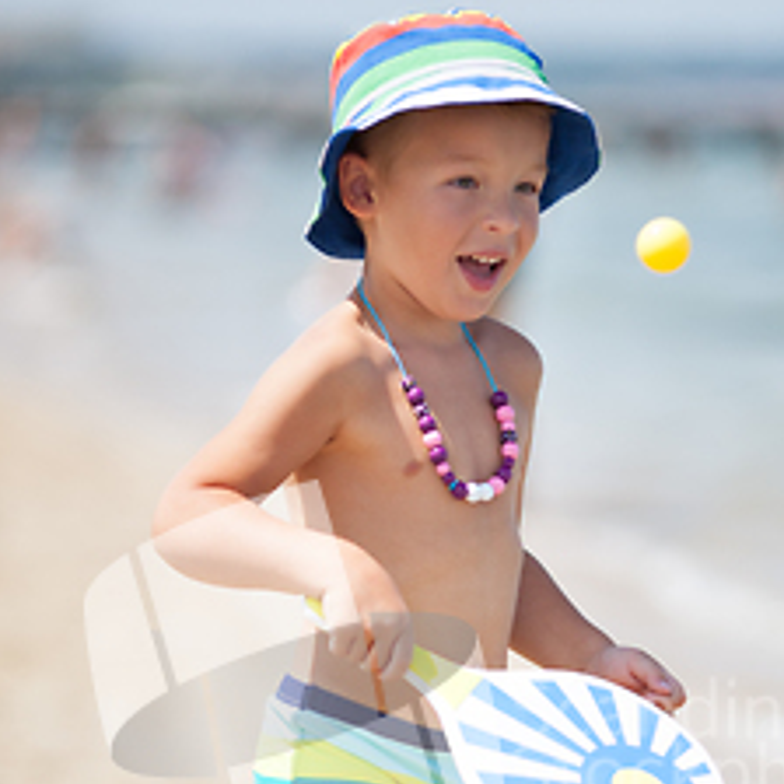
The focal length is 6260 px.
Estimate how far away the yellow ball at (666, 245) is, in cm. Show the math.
Endpoints: (662, 216), (662, 274)
True size ≈ 4.2 cm
Size in pixels = 274 - 216 = 58 px
Distance from the camera = focal length × true size / size in pixels = 6260 × 4.2 / 58 = 453.3 cm
